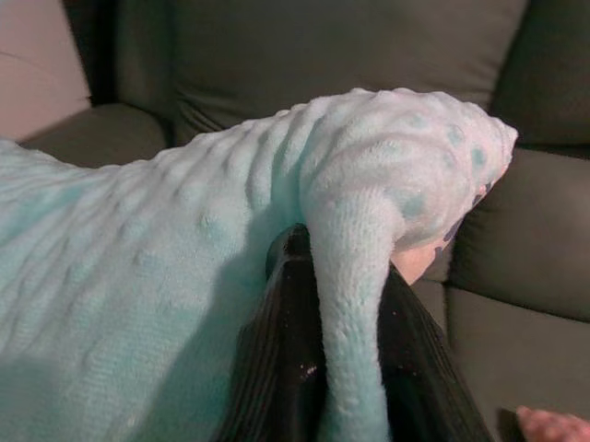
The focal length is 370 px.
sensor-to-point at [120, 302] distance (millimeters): 98
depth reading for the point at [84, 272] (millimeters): 112
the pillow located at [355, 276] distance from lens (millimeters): 63
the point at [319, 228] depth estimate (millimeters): 72
